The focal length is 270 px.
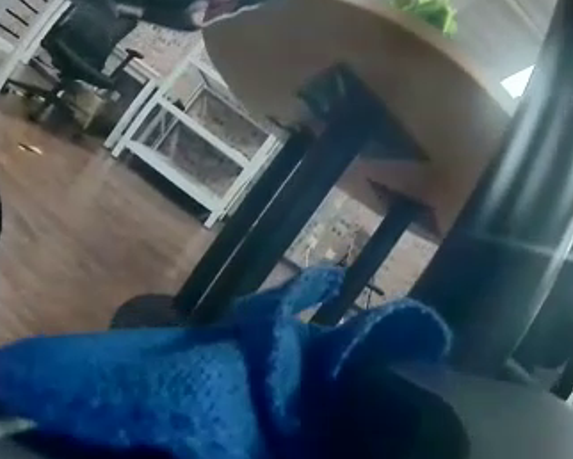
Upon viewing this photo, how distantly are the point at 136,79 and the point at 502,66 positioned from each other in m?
3.983

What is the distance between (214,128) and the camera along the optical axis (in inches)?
103.24

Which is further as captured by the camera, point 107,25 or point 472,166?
point 107,25

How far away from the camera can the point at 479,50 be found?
2021 mm

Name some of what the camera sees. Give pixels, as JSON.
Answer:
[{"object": "cloth", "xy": [185, 395]}, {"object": "pole", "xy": [550, 148]}]

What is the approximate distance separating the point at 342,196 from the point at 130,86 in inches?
105.12

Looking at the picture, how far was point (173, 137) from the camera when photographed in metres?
2.821

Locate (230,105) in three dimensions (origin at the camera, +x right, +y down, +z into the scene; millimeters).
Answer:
(-597, -1272, 2582)

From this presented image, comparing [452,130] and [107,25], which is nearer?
[452,130]

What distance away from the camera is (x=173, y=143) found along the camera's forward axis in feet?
9.294

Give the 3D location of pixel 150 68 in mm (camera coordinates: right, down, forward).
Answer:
(-1494, -1686, 2424)

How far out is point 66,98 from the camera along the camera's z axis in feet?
6.062

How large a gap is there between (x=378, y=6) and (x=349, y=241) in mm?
2763

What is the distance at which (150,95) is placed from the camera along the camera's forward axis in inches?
86.08

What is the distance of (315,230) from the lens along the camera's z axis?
2.858 meters

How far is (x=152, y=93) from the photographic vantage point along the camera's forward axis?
2.179 metres

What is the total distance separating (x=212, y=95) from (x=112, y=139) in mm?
1086
